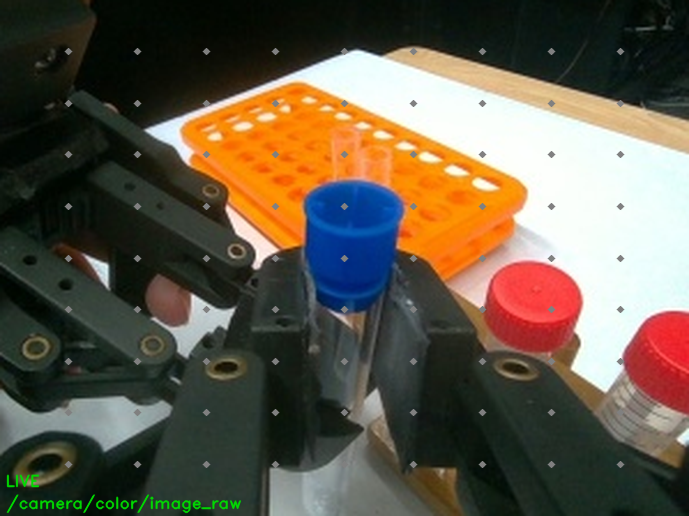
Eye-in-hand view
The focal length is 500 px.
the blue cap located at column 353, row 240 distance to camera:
6.8 cm
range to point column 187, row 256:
13.8 cm
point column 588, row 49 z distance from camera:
147.1 cm
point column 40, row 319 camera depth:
10.0 cm
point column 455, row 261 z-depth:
29.9 cm
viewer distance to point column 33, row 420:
24.9 cm
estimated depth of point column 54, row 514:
4.7 cm
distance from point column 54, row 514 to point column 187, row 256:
9.6 cm
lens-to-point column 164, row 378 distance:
10.5 cm
